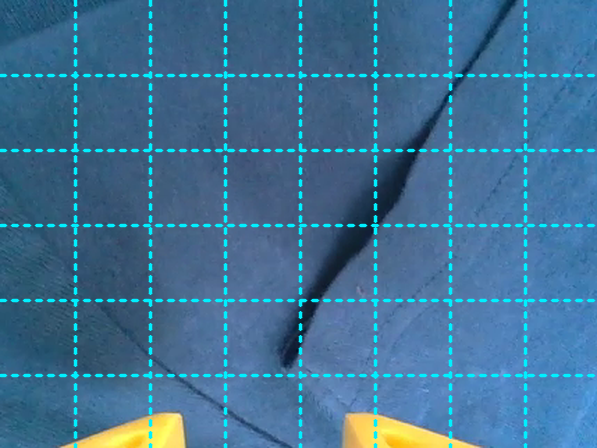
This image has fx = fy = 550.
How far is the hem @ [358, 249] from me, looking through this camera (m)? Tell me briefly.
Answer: Somewhere near 0.125 m.
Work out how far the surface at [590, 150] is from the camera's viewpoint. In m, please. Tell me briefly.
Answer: About 0.137 m.
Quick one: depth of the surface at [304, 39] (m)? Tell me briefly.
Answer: 0.105 m from the camera.
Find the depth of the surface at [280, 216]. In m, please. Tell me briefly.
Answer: Depth: 0.116 m.
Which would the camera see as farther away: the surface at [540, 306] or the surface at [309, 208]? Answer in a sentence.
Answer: The surface at [540, 306] is further away.
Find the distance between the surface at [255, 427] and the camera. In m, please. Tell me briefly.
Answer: Somewhere near 0.134 m.
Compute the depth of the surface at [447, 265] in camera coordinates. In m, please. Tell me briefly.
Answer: Roughly 0.135 m from the viewpoint.
